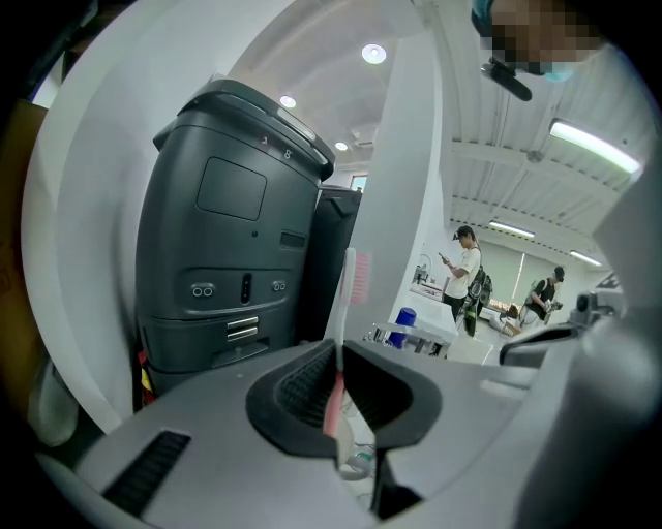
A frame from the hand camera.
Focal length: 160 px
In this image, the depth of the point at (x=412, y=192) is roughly 0.47m.
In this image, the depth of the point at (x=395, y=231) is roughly 0.50m.
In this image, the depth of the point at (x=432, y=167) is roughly 0.47m.
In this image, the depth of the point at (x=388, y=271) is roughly 0.51m.
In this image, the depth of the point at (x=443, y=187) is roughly 2.45m.
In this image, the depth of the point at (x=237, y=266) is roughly 0.37m.
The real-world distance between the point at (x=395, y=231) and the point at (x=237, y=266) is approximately 0.49m.
